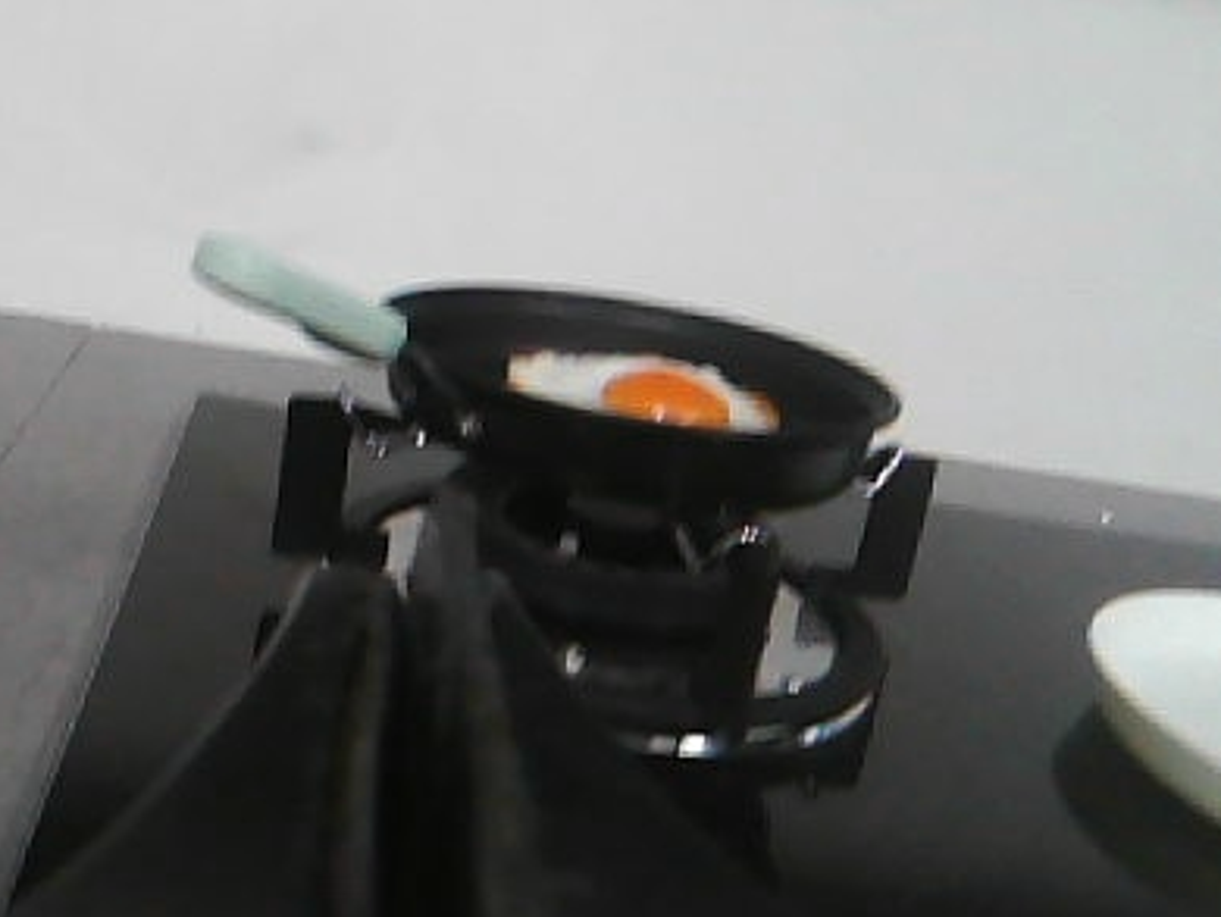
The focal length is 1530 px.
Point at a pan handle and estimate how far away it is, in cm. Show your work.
Position in the image: (298, 298)
Opposite edges: (194, 251), (398, 346)
Apparent size = sqrt((398 - 194)^2 + (346 - 251)^2) = 225 px
True size: about 6.2 cm
Depth = focal length * true size / apparent size = 1530 * 6.2 / 225 = 42.2 cm
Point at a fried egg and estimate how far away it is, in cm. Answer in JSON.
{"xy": [640, 389], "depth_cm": 47.8}
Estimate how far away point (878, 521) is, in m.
0.510
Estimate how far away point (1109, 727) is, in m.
0.480
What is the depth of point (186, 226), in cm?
74.0
